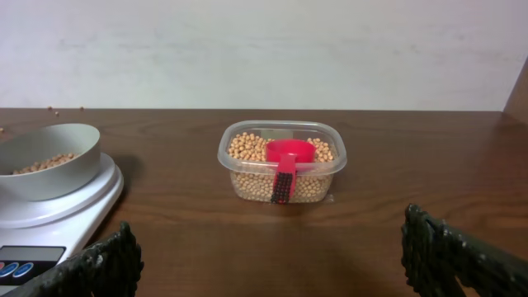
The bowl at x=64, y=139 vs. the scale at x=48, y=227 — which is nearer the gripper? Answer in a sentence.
The scale is nearer.
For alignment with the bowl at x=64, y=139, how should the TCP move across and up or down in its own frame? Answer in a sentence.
Aligning the claw with the bowl at x=64, y=139 in the gripper's own frame takes 27.2 cm to the left and 7.0 cm down.
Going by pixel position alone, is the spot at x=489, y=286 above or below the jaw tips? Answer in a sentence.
The spot at x=489, y=286 appears below the jaw tips in the picture.
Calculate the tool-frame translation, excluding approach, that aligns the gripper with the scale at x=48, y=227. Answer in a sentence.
Move 23.2 cm to the left and 12.7 cm down.
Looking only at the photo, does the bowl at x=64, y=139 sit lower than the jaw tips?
No.
